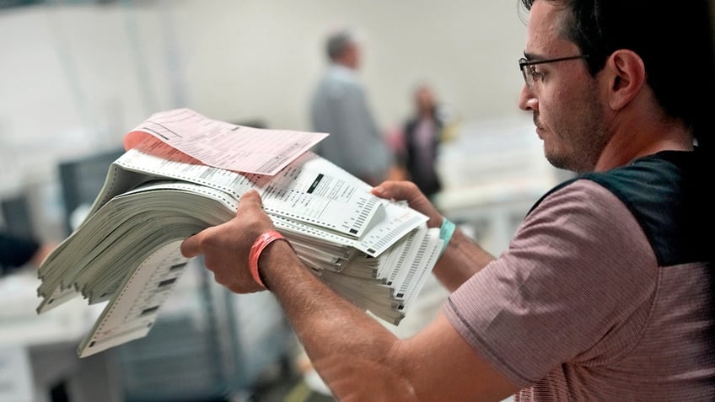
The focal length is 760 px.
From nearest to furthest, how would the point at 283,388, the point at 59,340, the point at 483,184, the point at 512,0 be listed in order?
the point at 512,0 → the point at 59,340 → the point at 283,388 → the point at 483,184

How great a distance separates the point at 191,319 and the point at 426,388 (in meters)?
2.20

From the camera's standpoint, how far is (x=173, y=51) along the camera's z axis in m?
4.47

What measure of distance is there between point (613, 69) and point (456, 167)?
273cm

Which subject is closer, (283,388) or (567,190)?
(567,190)

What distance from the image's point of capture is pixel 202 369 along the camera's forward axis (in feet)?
9.68

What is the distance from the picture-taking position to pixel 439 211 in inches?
49.3

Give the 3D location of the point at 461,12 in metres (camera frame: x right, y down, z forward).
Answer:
(0.78, -1.42, 5.70)

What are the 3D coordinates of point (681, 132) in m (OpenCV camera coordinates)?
(0.39, -0.08, 0.92)

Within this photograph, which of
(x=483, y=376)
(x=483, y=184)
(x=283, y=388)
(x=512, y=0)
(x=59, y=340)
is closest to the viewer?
(x=483, y=376)

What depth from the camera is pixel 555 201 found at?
820 millimetres

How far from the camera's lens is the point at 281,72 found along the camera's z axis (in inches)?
224

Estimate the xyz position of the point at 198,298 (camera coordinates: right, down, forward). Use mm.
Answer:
(-596, 367, 2850)

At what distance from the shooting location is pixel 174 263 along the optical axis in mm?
1082

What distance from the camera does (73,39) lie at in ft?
11.2

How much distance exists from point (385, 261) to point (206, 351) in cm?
216

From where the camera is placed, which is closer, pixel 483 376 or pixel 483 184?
pixel 483 376

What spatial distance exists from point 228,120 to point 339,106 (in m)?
2.22

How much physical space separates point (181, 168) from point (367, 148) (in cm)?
266

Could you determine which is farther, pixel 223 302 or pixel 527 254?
pixel 223 302

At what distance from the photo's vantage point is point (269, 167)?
953 mm

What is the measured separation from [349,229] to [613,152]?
0.34 meters

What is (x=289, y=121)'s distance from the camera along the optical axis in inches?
194
